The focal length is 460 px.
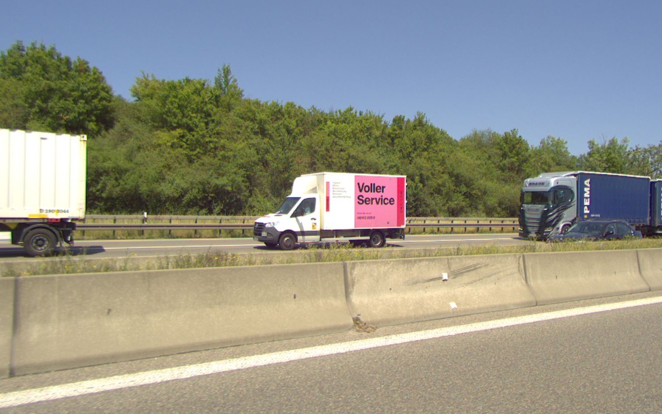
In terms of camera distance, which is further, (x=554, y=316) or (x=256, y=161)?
(x=256, y=161)

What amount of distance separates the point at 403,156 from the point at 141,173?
81.9ft

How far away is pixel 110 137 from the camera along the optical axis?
35.8m

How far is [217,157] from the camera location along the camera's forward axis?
124 ft

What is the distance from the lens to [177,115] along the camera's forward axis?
3945cm

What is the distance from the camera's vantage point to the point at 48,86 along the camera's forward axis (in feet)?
123

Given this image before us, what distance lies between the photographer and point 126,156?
114 feet

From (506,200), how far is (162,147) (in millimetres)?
36197

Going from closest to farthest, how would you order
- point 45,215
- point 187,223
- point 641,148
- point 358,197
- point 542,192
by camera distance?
point 45,215
point 358,197
point 187,223
point 542,192
point 641,148

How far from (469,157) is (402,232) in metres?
38.1

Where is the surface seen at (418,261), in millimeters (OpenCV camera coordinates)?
(1266, 754, 6658)

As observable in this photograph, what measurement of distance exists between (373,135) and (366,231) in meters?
29.6

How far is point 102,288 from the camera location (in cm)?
462

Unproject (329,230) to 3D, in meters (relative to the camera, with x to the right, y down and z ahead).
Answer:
(-0.07, 0.97, 20.17)

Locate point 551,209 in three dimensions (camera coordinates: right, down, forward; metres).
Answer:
(12.90, 0.15, 26.87)

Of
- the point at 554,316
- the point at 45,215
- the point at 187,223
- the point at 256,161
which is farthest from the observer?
the point at 256,161

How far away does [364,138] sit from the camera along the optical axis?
47418 millimetres

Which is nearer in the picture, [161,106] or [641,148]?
[161,106]

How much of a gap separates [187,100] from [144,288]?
38.4 m

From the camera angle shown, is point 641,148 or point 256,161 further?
point 641,148

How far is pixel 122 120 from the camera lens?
3841 cm

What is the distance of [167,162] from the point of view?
3655 centimetres

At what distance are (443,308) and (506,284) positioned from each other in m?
1.47
